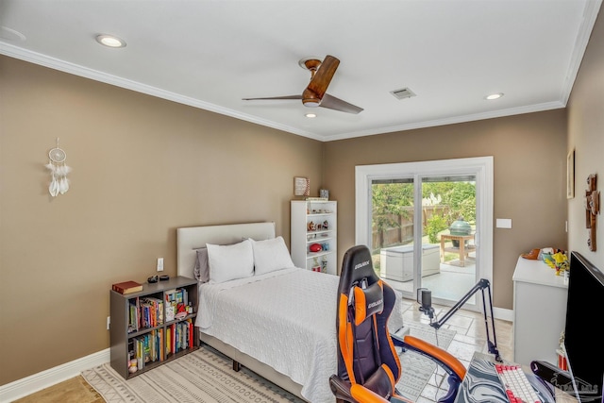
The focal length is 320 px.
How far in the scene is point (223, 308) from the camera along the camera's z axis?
9.64 feet

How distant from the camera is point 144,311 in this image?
9.45ft

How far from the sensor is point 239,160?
4.19 m

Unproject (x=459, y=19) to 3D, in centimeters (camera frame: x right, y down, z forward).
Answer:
(97, -113, 196)

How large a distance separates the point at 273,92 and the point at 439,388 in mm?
3105

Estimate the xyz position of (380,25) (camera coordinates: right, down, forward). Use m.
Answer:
(0.51, -1.13, 2.04)

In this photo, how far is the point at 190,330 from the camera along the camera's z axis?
3.20 m

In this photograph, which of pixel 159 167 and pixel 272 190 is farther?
pixel 272 190

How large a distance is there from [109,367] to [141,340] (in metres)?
0.39

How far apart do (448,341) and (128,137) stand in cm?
391

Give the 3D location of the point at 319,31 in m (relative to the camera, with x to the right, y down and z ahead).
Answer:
(0.12, -1.12, 2.11)

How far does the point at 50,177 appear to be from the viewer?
2.61 metres

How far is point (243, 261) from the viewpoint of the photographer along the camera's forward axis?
353cm

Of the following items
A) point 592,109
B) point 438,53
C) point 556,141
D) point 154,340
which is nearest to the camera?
point 592,109

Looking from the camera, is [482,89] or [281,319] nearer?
[281,319]

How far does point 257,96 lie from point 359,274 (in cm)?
241

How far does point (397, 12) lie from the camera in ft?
6.22

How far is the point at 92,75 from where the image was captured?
111 inches

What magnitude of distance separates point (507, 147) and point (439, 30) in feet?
8.38

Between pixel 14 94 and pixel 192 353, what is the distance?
2673 mm

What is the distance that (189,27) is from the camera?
82.5 inches

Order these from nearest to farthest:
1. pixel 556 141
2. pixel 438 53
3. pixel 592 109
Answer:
pixel 592 109 < pixel 438 53 < pixel 556 141

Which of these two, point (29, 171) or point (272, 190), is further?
point (272, 190)
